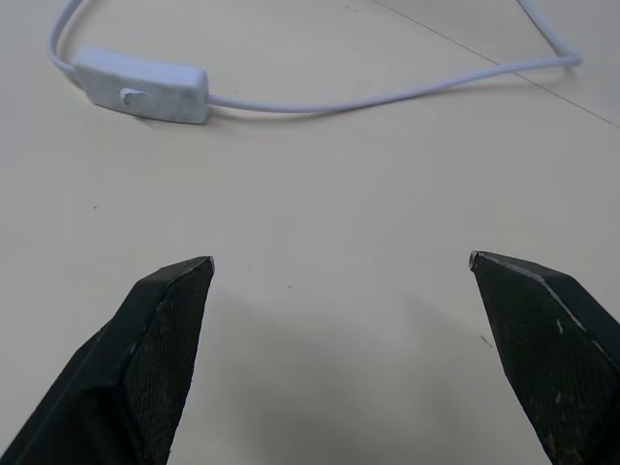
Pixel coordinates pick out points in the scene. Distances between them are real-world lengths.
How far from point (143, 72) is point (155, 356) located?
0.143 metres

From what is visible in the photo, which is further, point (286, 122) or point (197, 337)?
point (286, 122)

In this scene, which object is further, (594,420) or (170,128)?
(170,128)

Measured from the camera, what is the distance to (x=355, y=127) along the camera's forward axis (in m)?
0.202

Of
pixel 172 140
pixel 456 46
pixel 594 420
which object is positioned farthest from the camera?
pixel 456 46

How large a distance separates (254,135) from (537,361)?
0.154 m

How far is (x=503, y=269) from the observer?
0.086 meters

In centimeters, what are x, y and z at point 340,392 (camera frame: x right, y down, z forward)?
(1.1, 4.8, 11.4)

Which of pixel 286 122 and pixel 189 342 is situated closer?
pixel 189 342

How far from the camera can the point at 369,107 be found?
21.2 centimetres

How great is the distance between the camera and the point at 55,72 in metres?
0.191

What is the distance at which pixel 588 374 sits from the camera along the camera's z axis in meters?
0.061

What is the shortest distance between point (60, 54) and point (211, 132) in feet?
0.306

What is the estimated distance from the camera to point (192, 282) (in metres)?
0.085

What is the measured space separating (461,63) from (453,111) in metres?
0.050

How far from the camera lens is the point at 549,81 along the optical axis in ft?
0.800

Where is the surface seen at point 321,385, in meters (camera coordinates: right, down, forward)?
(0.005, 0.046, 0.114)

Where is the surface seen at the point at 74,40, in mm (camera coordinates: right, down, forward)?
(-124, -103, 203)

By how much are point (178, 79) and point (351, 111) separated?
9.0 cm

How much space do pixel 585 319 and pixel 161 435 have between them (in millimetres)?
77

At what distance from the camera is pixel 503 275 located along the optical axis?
86 mm

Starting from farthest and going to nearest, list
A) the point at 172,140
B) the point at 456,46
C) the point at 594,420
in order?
the point at 456,46, the point at 172,140, the point at 594,420

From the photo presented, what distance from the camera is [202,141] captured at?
18.4 centimetres
